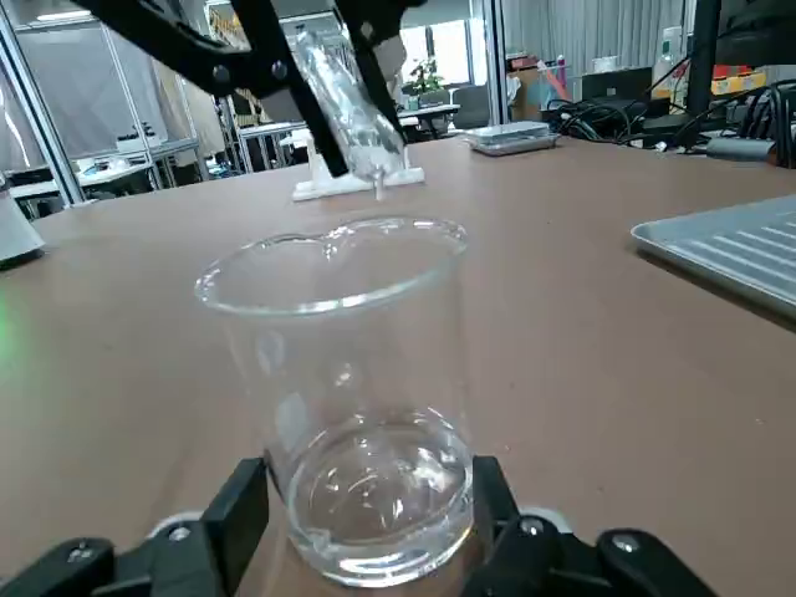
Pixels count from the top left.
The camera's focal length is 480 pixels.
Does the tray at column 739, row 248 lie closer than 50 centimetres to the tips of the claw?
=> Yes
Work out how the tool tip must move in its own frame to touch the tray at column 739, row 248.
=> 24.9 centimetres to the right, 7.0 centimetres up and 19.4 centimetres forward
